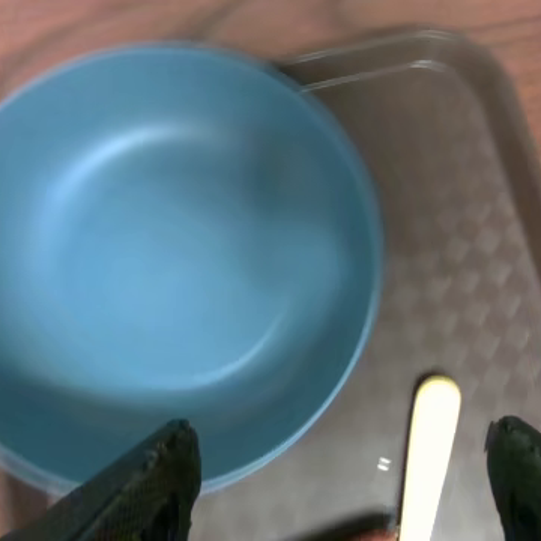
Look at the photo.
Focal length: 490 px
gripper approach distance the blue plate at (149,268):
16.5 centimeters
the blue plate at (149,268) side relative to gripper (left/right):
left
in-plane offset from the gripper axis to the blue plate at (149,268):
10.1 centimeters to the left, 4.1 centimeters down
